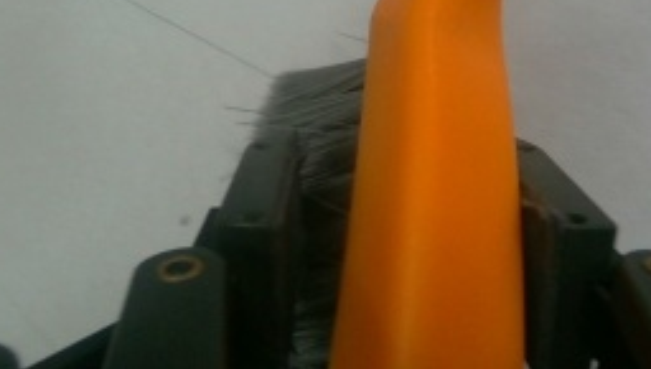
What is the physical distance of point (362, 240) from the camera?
83 millimetres

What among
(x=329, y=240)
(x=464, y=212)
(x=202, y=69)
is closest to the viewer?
(x=464, y=212)

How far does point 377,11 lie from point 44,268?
114 millimetres

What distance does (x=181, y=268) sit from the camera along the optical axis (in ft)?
0.24

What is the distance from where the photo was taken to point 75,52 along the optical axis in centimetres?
19.0

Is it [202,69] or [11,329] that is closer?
[11,329]

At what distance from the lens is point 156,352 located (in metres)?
0.06

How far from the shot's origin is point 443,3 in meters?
0.10

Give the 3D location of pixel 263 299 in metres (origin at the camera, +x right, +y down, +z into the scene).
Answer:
(-0.008, 0.015, 0.075)

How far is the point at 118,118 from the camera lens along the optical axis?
17.2cm

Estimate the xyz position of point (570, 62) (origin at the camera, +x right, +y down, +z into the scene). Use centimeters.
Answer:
(6.5, -3.2, 14.2)

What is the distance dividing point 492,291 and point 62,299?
0.12m

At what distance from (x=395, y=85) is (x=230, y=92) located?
8.5 cm

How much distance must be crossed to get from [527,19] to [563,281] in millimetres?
100

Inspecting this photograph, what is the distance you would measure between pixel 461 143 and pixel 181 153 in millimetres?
98

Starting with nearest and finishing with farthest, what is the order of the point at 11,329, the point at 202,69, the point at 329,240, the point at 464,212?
the point at 464,212 < the point at 329,240 < the point at 11,329 < the point at 202,69

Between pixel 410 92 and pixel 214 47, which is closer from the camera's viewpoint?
pixel 410 92

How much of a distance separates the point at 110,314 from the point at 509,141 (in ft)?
0.36

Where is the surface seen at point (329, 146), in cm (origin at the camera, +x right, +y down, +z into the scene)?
(0.1, -1.0, 14.1)

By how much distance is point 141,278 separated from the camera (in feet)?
0.23

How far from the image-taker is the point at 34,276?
0.511 feet

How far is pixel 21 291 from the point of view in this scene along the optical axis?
0.15 metres

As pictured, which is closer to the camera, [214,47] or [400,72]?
[400,72]
